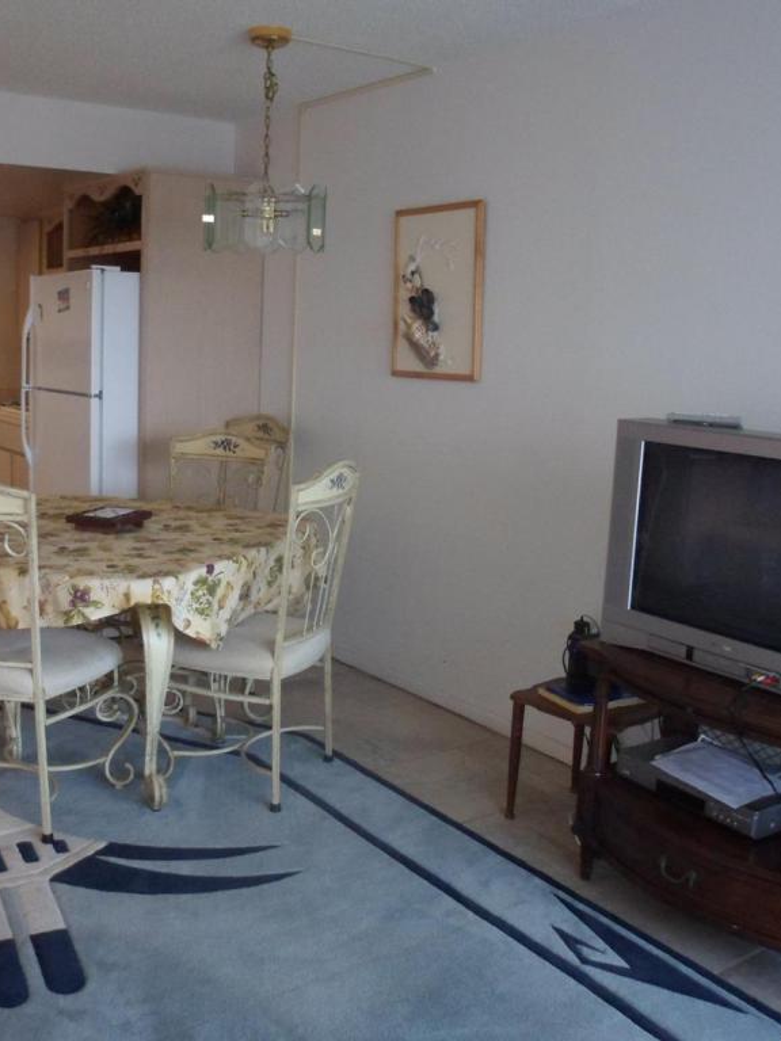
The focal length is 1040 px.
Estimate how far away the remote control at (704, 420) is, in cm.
260.8
